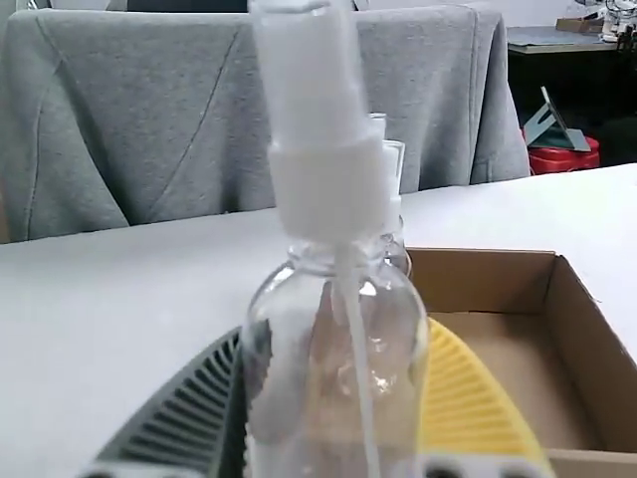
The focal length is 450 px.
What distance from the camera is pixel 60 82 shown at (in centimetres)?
38.3

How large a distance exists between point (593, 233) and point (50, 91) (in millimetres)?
507

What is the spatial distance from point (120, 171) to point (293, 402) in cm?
39.2

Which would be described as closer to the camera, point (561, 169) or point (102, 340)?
point (102, 340)

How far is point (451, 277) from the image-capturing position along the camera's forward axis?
0.315m

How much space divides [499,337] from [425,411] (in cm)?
23.9

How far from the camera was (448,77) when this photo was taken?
46.4 cm

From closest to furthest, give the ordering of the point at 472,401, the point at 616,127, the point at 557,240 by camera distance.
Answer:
the point at 472,401, the point at 557,240, the point at 616,127

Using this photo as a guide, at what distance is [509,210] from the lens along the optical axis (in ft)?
1.557

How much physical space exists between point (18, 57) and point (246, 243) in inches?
9.58

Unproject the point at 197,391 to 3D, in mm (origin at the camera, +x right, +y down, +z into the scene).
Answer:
(-25, 32, 95)

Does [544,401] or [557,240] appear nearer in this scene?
[544,401]

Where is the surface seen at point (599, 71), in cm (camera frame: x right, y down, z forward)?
(108.9, -65.7, 174.1)

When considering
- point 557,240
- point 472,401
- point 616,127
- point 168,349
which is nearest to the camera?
point 472,401

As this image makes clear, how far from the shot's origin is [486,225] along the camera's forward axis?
448 mm

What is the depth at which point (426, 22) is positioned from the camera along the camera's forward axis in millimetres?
428

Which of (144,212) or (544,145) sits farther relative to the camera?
(544,145)

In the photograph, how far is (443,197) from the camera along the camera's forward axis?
0.506m

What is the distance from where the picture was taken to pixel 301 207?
0.286 ft

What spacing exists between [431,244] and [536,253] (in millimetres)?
126

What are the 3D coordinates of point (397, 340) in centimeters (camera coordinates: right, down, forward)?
(1.7, 2.1, 9.7)

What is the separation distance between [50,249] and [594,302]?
1.450ft

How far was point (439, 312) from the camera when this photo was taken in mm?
329
